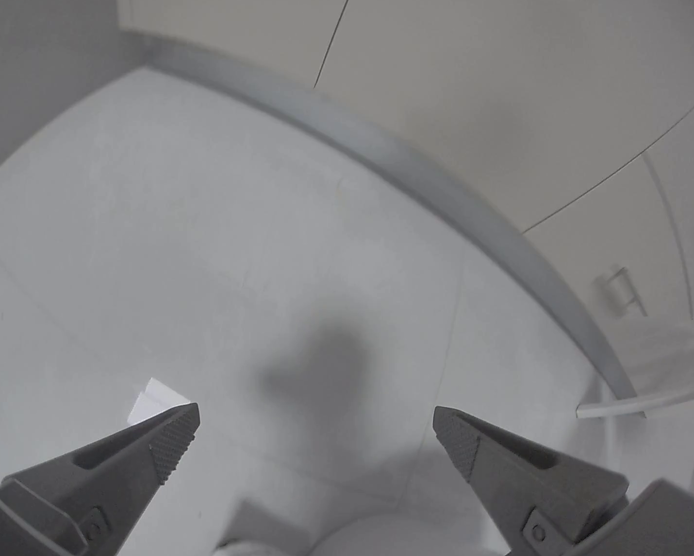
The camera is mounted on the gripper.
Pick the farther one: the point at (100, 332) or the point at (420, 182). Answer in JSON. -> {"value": "point at (420, 182)"}
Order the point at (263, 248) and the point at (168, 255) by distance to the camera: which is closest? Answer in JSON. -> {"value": "point at (168, 255)"}
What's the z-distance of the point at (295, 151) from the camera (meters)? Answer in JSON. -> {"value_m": 0.387}
